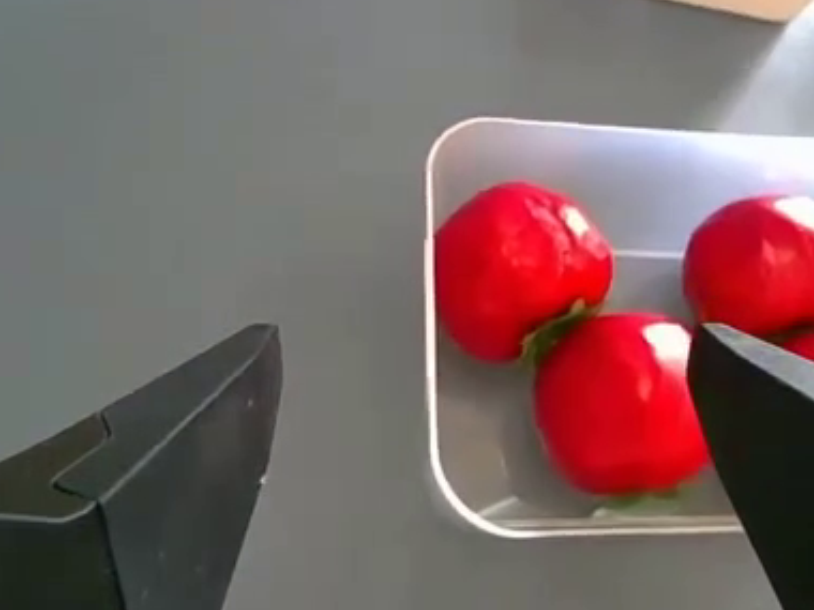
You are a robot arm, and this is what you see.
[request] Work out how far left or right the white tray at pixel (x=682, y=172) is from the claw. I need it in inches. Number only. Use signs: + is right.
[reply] 3.4
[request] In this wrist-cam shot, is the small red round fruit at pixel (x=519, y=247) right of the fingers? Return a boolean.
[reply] true
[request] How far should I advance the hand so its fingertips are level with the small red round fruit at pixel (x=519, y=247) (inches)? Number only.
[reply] 5.2
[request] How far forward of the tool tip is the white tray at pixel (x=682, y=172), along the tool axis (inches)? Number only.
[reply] 6.9
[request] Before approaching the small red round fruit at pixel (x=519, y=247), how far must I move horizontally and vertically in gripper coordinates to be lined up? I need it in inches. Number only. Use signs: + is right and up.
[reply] 0.7, -1.1
